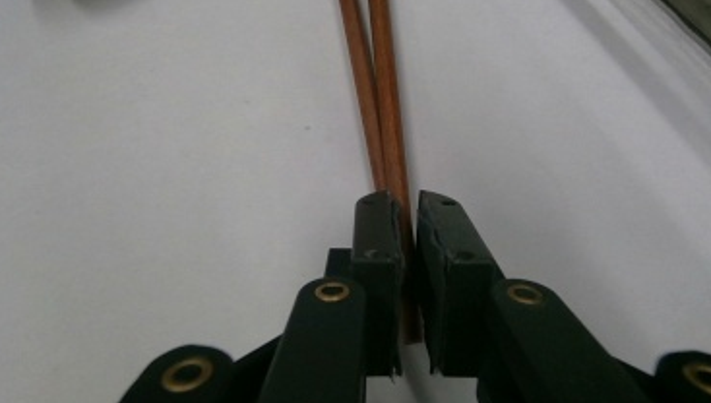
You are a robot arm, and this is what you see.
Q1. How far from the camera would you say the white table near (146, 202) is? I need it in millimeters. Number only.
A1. 123

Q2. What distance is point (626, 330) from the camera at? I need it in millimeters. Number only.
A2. 105

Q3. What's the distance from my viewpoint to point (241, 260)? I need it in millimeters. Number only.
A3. 115

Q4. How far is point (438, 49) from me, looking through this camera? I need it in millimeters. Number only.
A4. 142

